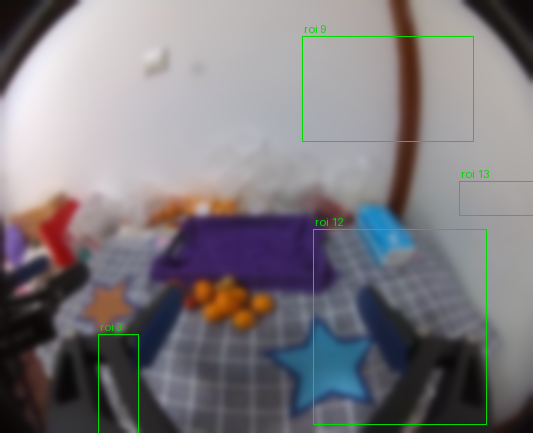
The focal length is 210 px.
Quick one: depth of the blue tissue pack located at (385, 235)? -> 38.3 cm
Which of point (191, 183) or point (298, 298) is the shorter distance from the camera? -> point (298, 298)
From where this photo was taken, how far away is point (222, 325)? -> 30.3 cm
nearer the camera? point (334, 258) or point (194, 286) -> point (194, 286)
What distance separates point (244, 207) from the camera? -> 54.3 cm
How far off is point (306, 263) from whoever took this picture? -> 40.3 cm
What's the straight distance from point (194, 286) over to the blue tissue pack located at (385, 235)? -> 40.0 cm
